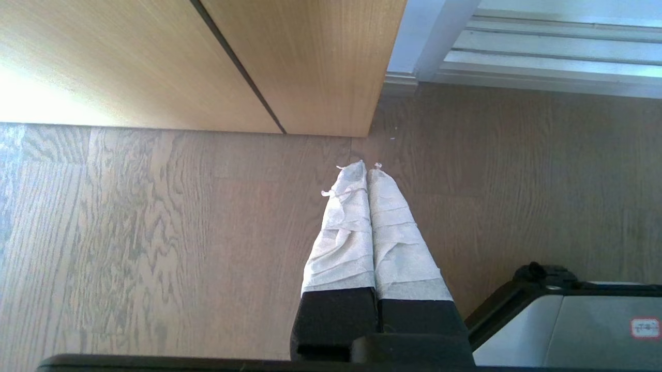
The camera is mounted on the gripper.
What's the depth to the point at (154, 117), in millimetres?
592 millimetres
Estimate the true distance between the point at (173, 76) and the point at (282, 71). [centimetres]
13.9 centimetres
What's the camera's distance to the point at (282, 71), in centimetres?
38.3 centimetres
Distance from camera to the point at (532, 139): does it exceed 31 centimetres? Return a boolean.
true
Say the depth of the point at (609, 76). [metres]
0.620 metres
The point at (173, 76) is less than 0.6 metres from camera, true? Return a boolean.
true
